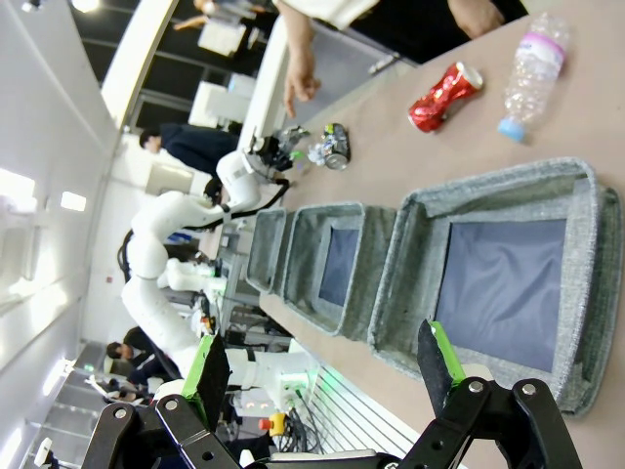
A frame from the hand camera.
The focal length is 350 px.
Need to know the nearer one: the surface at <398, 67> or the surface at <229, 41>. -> the surface at <398, 67>
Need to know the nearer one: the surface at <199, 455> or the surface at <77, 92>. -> the surface at <199, 455>
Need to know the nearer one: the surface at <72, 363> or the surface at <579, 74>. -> the surface at <579, 74>
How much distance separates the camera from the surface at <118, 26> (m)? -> 4.16 meters
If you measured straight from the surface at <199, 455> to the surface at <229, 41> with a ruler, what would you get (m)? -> 5.48 meters
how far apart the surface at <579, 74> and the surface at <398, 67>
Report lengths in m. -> 2.24 meters
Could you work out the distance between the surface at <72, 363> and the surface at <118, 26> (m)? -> 5.01 meters
